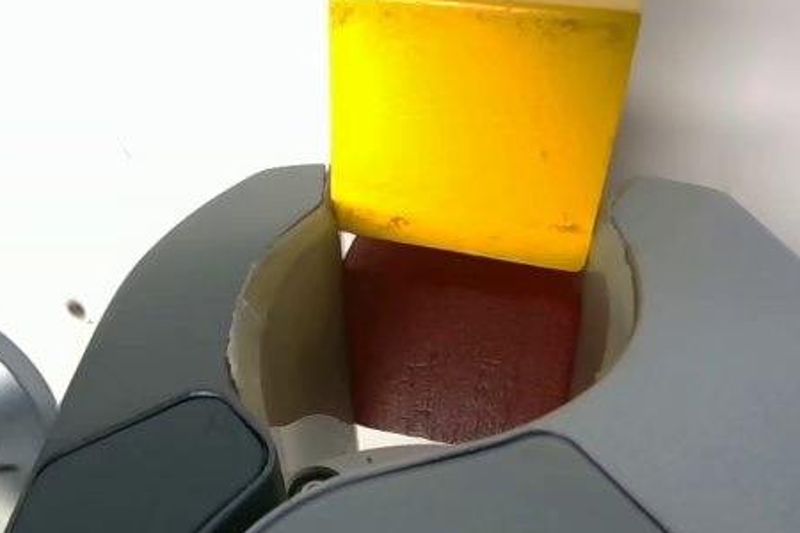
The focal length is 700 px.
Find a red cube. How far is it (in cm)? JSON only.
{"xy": [461, 336], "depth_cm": 11.4}
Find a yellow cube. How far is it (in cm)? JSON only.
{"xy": [482, 96], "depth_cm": 9.4}
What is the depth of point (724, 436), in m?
0.061
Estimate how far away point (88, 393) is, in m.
0.077
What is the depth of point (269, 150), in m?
0.226
